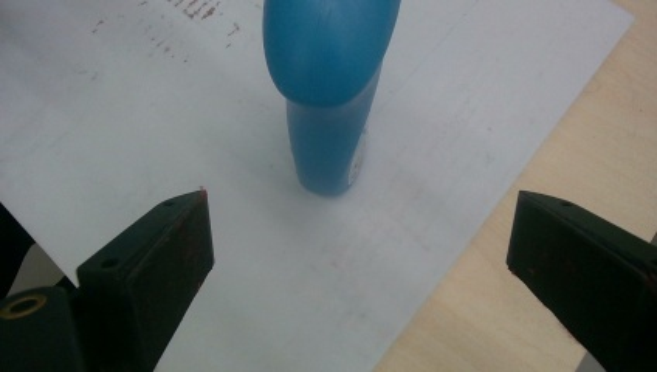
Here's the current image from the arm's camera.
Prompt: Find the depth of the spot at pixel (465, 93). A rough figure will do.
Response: The spot at pixel (465, 93) sits about 305 millimetres away.

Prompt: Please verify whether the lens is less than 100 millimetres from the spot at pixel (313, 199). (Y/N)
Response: N

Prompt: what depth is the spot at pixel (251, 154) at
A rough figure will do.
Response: Depth: 301 millimetres.

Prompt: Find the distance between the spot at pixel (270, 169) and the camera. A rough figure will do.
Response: About 297 millimetres.

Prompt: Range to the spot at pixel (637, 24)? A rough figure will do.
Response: Looks like 314 millimetres.

